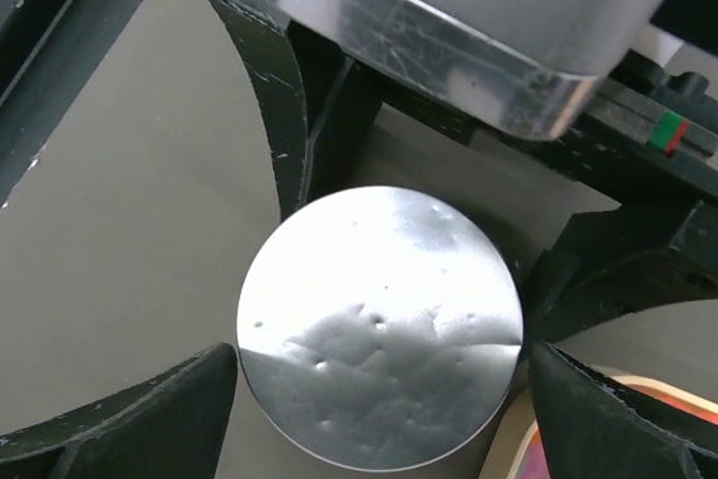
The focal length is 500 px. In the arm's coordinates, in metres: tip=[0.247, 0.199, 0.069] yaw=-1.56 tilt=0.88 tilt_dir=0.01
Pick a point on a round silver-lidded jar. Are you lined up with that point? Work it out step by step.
Round silver-lidded jar: at (381, 323)
Going straight down, the gripper lands at: (381, 362)
Offset right in the image ≈ 0.000 m
Offset up in the image ≈ 0.013 m
Image right, in the arm's axes = (cos(yaw), sin(yaw)) = (cos(-1.56), sin(-1.56)) = (0.011, -1.000)
Image up, in the arm's axes = (-sin(yaw), cos(yaw)) = (1.000, 0.011)
Move = offset right × image right + offset up × image up = 0.000 × (0.011, -1.000) + 0.013 × (1.000, 0.011) = (0.013, 0.000) m
Target = tip + move = (0.247, 0.199) + (0.013, 0.000) = (0.260, 0.199) m
Distance to move = √(0.013² + 0.000²) = 0.013 m
Lined up (within 0.02 m)? 0.013 < 0.02, so yes
